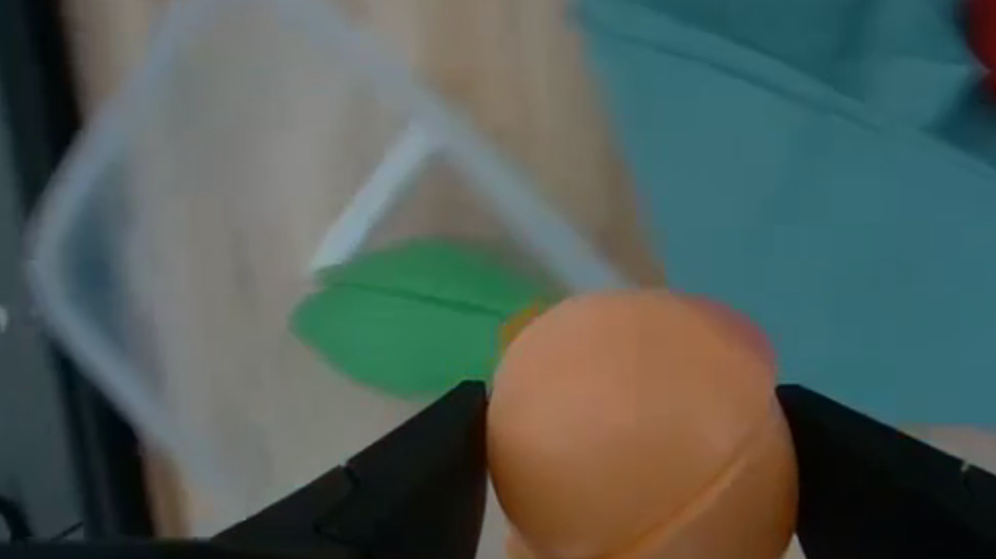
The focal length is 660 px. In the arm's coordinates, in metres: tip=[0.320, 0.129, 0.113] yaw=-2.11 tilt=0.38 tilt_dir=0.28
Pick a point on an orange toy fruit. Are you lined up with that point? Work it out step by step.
Orange toy fruit: pixel (637, 468)
Spot straight below the gripper: (637, 422)
Error right in the image ≈ 0.005 m
Error up in the image ≈ 0.002 m
Image right, in the arm's axes = (cos(yaw), sin(yaw)) = (cos(-2.11), sin(-2.11)) = (-0.513, -0.858)
Image up, in the arm's axes = (-sin(yaw), cos(yaw)) = (0.858, -0.513)
Move = error right × image right + error up × image up = 0.005 × (-0.513, -0.858) + 0.002 × (0.858, -0.513) = (-0.001, -0.005) m
Goal = tip + move = (0.320, 0.129) + (-0.001, -0.005) = (0.319, 0.124) m
Length of the move = √((-0.001)² + (-0.005)²) = 0.005 m
Lined up (within 0.02 m)? 0.005 < 0.02, so yes
